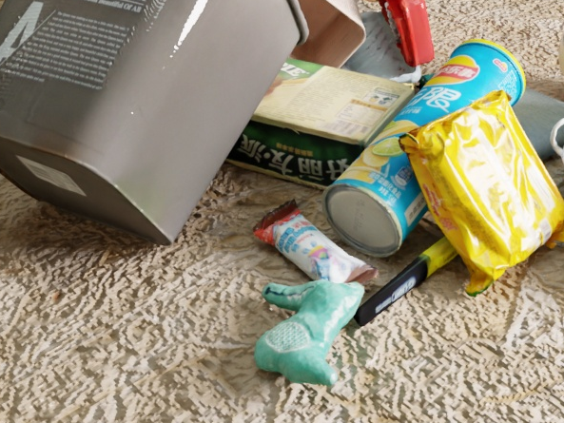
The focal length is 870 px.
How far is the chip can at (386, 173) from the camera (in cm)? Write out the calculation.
Edges: (512, 55), (343, 240)
True size across the view ≈ 20.2 cm
Size in pixels = √((512 - 343)² + (240 - 55)²) = 251 px
Depth = focal length × true size / size in pixels = 870 × 20.2 / 251 = 70.0 cm
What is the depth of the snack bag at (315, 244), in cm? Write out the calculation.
Edges: (274, 208), (364, 284)
True size across the view ≈ 8.7 cm
Size in pixels = √((364 - 274)² + (284 - 208)²) = 118 px
Depth = focal length × true size / size in pixels = 870 × 8.7 / 118 = 64.1 cm
